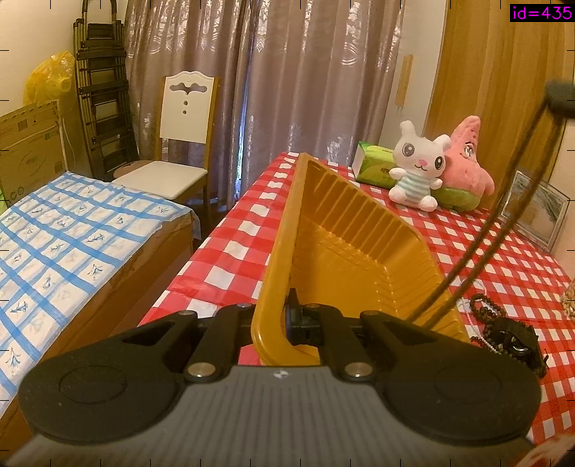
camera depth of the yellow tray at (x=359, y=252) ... 0.36 metres
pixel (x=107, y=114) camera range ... 1.56 metres
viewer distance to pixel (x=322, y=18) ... 1.14 metres
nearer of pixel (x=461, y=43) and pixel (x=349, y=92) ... pixel (x=461, y=43)
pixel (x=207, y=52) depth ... 1.35 metres
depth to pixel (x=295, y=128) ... 1.49 metres
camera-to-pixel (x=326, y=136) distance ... 1.49 metres
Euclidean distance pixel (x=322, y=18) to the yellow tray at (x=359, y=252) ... 1.43 metres
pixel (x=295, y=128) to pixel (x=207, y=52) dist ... 0.74 metres
